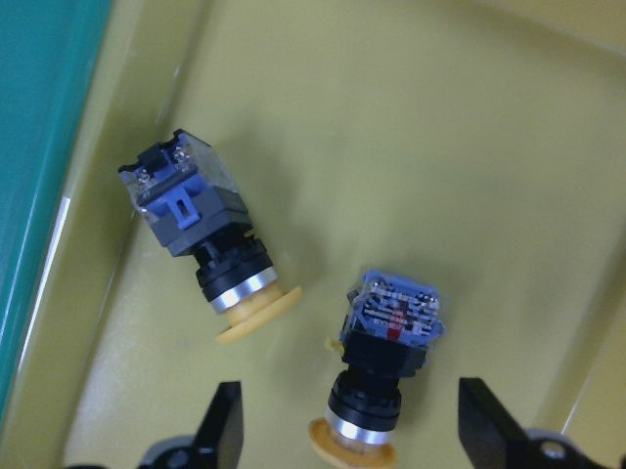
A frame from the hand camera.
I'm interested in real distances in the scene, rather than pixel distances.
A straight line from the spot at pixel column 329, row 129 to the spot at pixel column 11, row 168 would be 14.3 cm long.
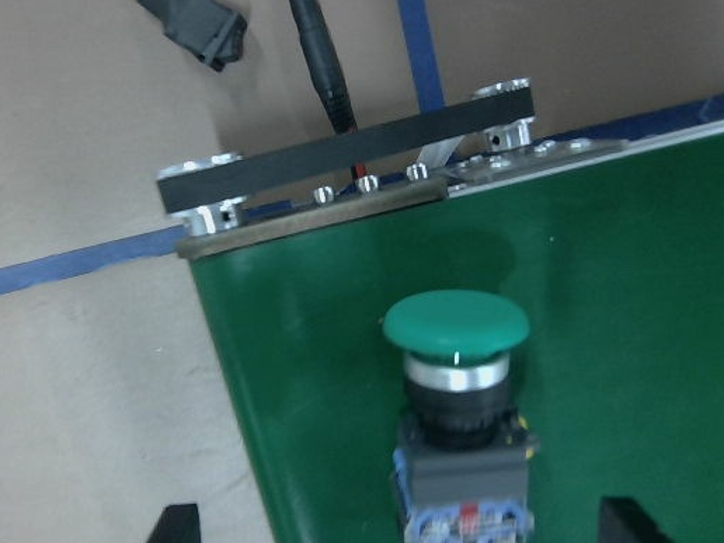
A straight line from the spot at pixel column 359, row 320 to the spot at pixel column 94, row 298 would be 12.3 cm long.
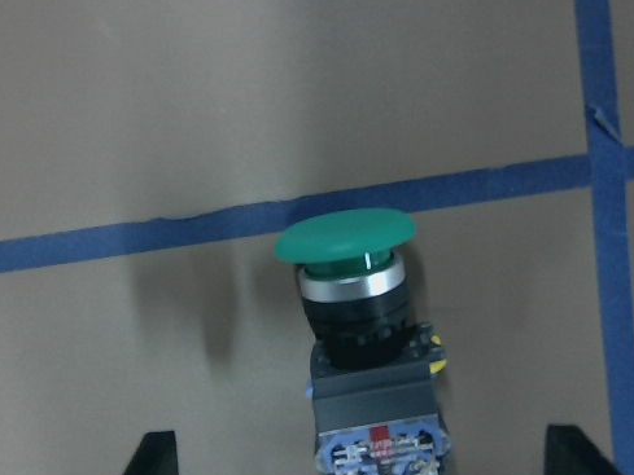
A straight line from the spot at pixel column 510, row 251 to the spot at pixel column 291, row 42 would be 9.1 cm long.
